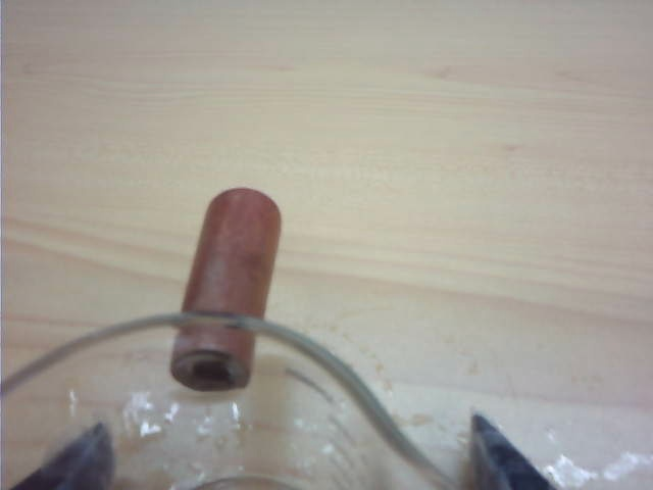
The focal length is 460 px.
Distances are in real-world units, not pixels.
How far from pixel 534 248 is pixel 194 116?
171 millimetres

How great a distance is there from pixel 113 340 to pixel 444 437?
9.3 centimetres

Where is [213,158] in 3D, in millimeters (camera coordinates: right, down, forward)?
(-52, -37, 205)

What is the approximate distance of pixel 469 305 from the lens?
139 mm

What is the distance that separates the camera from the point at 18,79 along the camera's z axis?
0.913 feet

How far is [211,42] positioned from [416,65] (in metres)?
0.140

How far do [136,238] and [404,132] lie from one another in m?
0.126

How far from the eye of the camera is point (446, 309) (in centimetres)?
13.8

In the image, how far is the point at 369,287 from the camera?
0.146 meters

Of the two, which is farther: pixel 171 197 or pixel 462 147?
pixel 462 147

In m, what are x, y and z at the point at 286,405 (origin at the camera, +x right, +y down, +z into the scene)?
(-0.011, 0.040, 0.115)

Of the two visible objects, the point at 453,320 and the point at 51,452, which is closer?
the point at 51,452

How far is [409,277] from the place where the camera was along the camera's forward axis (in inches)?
5.85

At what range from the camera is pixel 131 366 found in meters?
0.127

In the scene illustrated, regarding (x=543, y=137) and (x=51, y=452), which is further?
(x=543, y=137)

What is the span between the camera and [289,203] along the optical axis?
17.9 cm

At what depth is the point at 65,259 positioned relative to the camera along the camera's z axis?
0.524ft
